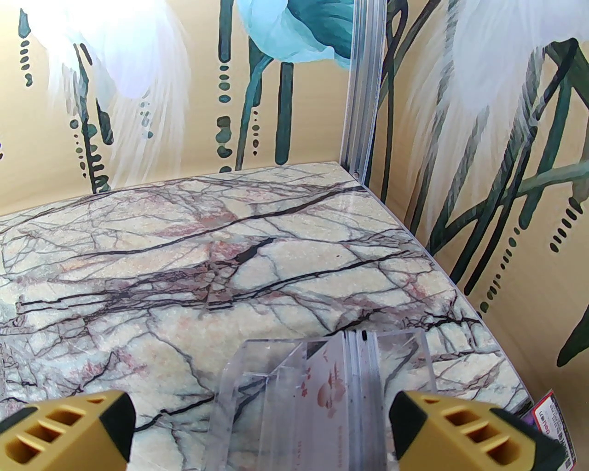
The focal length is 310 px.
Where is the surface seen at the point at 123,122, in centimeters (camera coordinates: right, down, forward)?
(-19.6, -15.9, 36.8)

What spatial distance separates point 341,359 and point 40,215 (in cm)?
41.8

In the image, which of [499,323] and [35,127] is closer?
[499,323]

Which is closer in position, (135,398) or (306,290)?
(135,398)

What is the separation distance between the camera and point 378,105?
16.43 inches

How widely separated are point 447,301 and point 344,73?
0.356m

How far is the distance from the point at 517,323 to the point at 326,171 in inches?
13.01

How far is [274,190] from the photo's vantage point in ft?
1.278

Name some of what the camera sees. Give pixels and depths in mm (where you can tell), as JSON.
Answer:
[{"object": "credit cards", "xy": [331, 386], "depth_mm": 129}, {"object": "clear box", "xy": [244, 382]}]

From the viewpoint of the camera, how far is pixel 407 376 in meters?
0.189

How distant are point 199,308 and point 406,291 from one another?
0.592 feet

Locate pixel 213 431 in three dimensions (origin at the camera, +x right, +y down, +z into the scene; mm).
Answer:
(-32, 119, 160)

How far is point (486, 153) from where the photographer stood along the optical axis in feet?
0.813

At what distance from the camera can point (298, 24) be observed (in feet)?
1.154

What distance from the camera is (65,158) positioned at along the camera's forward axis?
365 millimetres

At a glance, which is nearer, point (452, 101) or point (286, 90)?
point (452, 101)

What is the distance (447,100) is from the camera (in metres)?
0.283

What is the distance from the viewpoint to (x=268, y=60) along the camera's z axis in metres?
0.375
